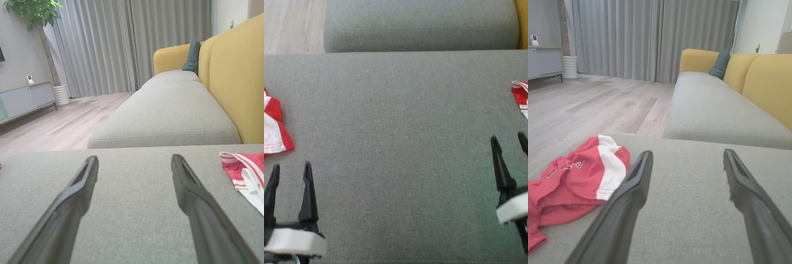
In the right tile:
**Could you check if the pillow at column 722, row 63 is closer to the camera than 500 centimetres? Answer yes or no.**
yes

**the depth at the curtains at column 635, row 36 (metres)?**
3.609 metres

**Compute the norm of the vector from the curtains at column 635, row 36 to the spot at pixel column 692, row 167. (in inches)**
149.5 inches

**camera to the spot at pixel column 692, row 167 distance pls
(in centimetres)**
37.0 centimetres

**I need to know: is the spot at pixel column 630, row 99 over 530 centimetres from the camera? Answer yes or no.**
no

